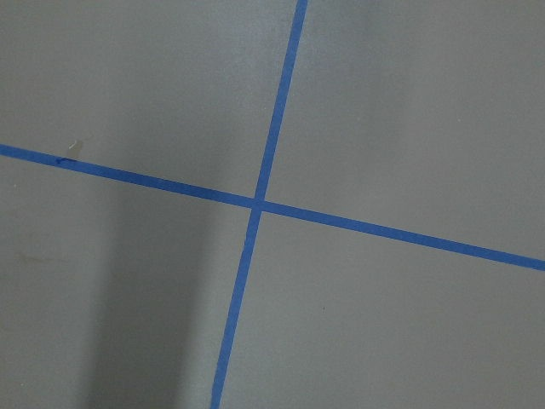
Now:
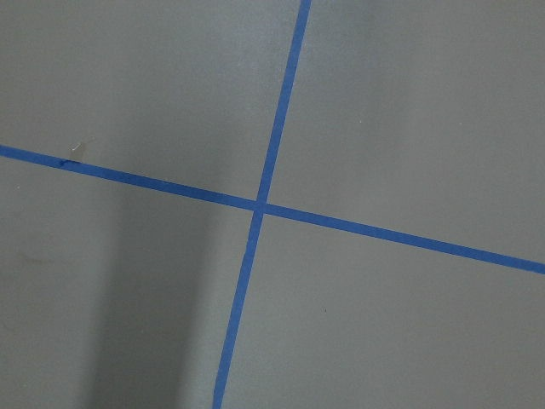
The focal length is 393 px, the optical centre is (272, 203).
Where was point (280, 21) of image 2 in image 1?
[277, 18]
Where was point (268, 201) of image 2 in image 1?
[266, 198]
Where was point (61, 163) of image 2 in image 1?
[58, 161]
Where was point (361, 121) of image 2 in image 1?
[359, 118]
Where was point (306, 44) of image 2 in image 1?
[303, 41]
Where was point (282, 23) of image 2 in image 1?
[279, 19]
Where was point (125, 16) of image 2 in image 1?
[122, 14]
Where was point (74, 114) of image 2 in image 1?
[71, 112]
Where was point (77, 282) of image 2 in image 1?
[75, 280]
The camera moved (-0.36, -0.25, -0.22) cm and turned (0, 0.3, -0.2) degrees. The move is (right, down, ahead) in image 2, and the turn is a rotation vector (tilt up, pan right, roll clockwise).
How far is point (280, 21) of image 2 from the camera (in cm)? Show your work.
Match in image 1: (277, 18)
Lens distortion: small
Corrected for the turn = (277, 18) rotated by (0, -0.3, 0.2) degrees = (276, 18)
Shift in x = 276 - 280 = -4 px, too small to triangulate
Estimated depth ≈ 39.0 cm
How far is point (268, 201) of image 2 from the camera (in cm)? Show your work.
Match in image 1: (266, 198)
Lens distortion: small
Corrected for the turn = (266, 198) rotated by (0, -0.3, 0.2) degrees = (264, 198)
Shift in x = 264 - 268 = -4 px, too small to triangulate
Estimated depth ≈ 38.3 cm
